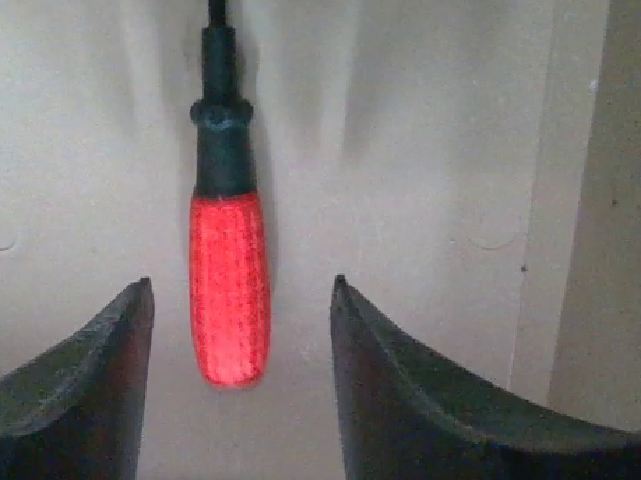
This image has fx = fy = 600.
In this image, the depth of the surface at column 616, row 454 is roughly 43 mm.
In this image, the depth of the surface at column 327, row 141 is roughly 164 mm.
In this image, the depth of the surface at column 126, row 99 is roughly 159 mm.
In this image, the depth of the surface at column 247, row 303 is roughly 166 mm.
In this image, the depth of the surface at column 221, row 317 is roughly 165 mm.
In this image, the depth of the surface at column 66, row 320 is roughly 188 mm.
